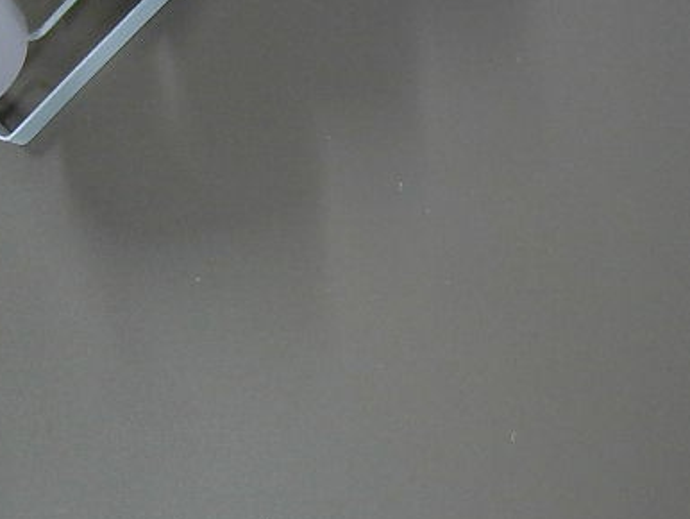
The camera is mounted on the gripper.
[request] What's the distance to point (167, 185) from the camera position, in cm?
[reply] 39.7 centimeters
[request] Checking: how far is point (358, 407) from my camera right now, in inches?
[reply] 15.0 inches
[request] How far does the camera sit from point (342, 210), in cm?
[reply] 38.3 centimeters
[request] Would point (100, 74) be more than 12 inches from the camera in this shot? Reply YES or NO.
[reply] YES
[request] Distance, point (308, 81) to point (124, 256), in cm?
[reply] 11.8 centimeters
